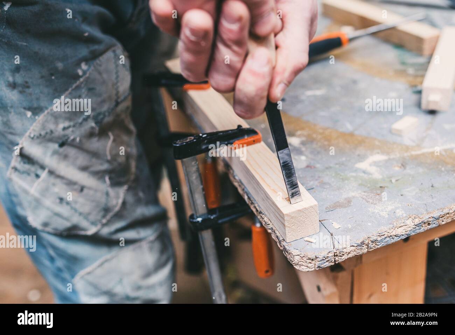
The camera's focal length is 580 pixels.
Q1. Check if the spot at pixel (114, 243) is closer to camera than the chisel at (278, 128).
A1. No

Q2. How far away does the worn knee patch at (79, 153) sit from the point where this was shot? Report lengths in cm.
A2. 78.1 centimeters

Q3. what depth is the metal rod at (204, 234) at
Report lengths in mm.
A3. 791 millimeters

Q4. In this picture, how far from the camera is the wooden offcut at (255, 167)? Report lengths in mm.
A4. 699 millimeters

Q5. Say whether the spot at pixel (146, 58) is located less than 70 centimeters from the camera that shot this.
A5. No

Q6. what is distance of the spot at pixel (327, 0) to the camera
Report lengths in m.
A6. 1.179 meters

